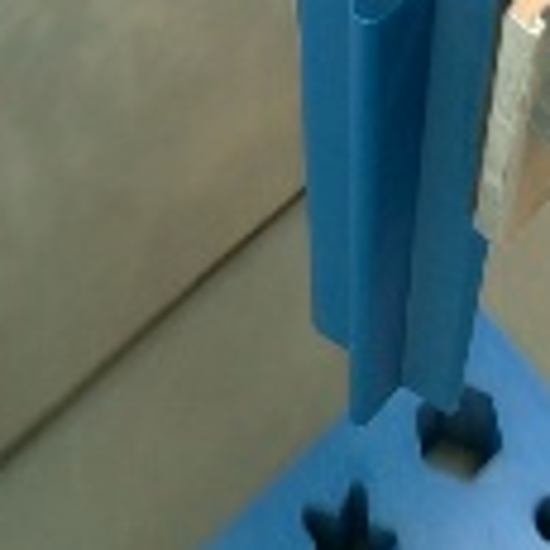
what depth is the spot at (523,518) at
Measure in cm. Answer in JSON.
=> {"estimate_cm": 33}
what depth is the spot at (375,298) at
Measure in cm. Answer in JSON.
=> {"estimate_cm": 15}
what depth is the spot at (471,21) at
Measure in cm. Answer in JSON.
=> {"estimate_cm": 11}
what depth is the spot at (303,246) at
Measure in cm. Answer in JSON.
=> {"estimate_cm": 48}
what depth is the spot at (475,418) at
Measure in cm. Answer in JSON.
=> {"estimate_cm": 38}
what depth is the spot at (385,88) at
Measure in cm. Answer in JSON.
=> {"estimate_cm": 12}
